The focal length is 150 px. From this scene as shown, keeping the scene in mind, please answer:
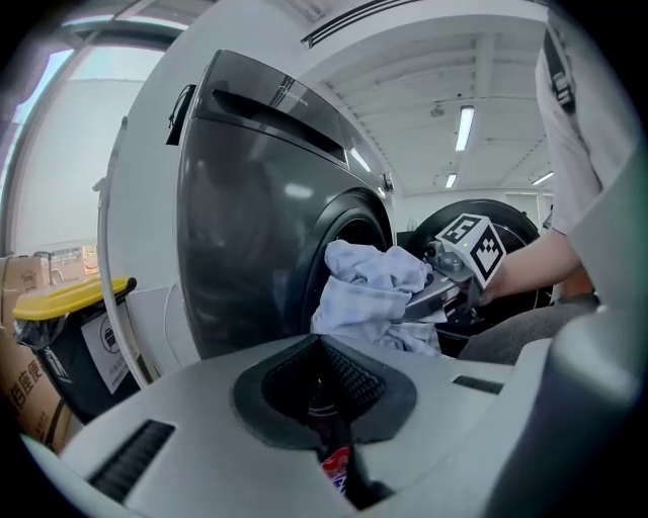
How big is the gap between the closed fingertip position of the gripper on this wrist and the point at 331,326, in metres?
0.04

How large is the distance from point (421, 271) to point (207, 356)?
9.06 inches

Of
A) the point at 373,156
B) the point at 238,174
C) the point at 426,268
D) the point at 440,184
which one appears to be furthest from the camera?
the point at 440,184

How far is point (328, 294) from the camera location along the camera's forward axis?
0.16m

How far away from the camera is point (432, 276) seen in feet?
0.59

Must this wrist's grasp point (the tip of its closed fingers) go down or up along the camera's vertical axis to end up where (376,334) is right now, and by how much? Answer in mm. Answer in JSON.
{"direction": "down", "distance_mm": 32}

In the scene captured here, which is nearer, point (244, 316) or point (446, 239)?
point (244, 316)

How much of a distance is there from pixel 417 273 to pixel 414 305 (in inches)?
1.42

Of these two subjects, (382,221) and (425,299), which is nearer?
(425,299)

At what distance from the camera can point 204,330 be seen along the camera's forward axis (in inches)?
3.56

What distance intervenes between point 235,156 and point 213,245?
72mm

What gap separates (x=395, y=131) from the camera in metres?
2.22

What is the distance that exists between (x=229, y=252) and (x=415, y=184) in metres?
6.08

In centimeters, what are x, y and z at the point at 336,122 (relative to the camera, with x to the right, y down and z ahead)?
(2.5, -22.1, 20.0)

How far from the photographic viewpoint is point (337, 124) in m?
0.20

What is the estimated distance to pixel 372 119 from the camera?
201.6 cm

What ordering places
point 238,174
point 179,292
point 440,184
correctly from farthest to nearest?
point 440,184, point 238,174, point 179,292

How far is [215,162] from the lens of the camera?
89 mm

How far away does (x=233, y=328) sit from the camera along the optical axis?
10.8 centimetres

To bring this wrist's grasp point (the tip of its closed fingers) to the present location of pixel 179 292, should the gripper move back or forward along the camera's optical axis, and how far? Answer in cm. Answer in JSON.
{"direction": "back", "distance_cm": 2.9}

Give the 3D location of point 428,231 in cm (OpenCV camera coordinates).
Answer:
(31.5, -8.1, 39.3)

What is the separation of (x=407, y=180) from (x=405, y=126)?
264.8 cm

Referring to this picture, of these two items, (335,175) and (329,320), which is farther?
(335,175)

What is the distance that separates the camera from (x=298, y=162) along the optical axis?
144 millimetres

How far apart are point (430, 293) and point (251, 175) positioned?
0.22 metres

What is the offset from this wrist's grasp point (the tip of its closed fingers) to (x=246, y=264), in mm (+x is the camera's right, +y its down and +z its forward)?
(-68, -49, 7)

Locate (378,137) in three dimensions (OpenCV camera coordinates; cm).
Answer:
(112.5, -241.5, 246.9)
